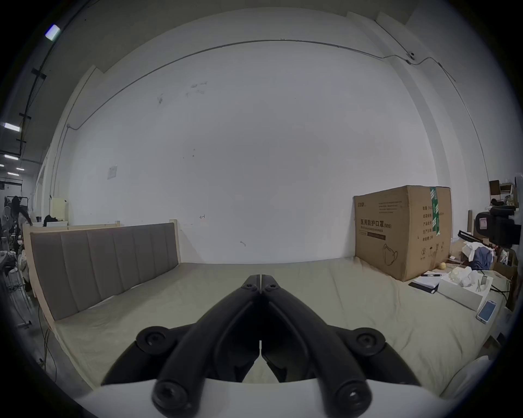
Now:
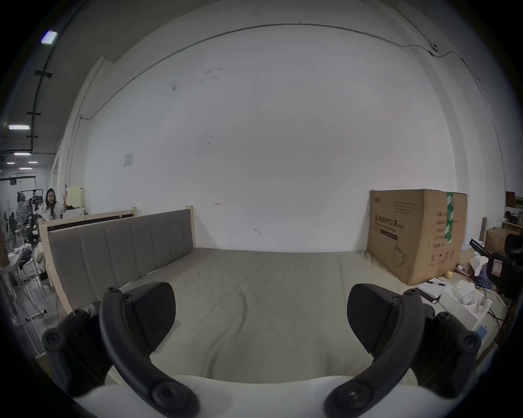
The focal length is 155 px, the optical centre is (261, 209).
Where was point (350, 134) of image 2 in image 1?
[331, 144]
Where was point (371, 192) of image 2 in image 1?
[354, 198]
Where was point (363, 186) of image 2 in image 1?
[346, 193]
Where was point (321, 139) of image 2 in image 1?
[303, 149]
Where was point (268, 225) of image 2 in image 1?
[254, 237]
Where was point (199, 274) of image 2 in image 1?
[185, 287]
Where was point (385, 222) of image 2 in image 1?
[371, 225]
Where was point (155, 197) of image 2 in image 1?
[138, 211]
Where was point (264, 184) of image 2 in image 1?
[248, 196]
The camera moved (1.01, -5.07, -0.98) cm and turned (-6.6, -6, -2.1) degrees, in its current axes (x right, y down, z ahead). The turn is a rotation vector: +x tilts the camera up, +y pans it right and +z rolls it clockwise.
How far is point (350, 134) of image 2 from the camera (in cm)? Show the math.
In image 1: (331, 144)
Lens distortion: too large to triangulate
Depth ~ 102.2 cm
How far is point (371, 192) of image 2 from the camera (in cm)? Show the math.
In image 1: (354, 198)
Lens distortion: too large to triangulate
Depth ~ 103.5 cm
